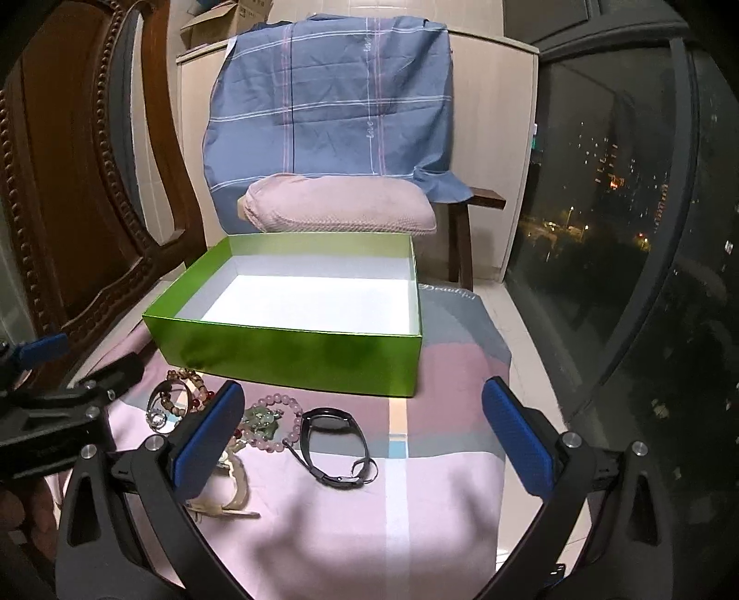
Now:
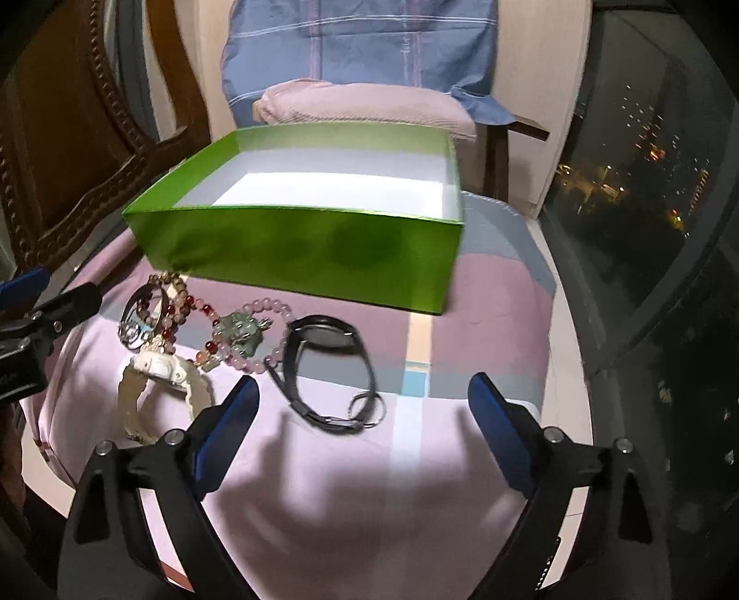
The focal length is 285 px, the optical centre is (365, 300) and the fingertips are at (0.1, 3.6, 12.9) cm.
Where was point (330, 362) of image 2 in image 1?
[332, 439]
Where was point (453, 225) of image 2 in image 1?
[415, 337]
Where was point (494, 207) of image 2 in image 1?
[454, 297]
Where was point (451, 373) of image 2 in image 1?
[424, 439]
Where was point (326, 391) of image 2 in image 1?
[333, 460]
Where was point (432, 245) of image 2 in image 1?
[400, 351]
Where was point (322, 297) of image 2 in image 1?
[319, 391]
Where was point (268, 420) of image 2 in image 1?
[291, 485]
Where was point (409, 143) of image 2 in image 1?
[378, 249]
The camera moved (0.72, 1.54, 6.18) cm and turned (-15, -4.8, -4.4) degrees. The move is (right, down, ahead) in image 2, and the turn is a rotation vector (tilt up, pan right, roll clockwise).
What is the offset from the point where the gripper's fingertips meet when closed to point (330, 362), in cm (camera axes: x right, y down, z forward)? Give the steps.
Match in image 1: (332, 439)
Lens distortion: too large to triangulate
Estimated depth ≈ 16.8 cm
Right of the camera = (x - centre x) * depth / focal length = (330 - 365) * 16.8 / 285 = -2.1 cm
Down from the camera = (y - centre y) * depth / focal length = (362 - 300) * 16.8 / 285 = 3.7 cm
From the fingertips = (right, down, depth) - fingertips = (-2.1, 3.7, 16.8) - (0.1, 3.6, 12.9) = (-2.2, 0.1, 3.9) cm
Would closing now pinch that exact spot? no
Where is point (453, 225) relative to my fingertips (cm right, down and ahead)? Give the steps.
Match in image 1: (415, 337)
Lens distortion: too large to triangulate
Estimated depth ≈ 13.5 cm
Right of the camera ≈ 4.4 cm
Down from the camera ≈ -3.8 cm
From the fingertips = (right, down, depth) - fingertips = (4.4, -3.8, 13.5) - (0.1, 3.6, 12.9) = (4.3, -7.4, 0.6) cm
Would closing now pinch that exact spot? no
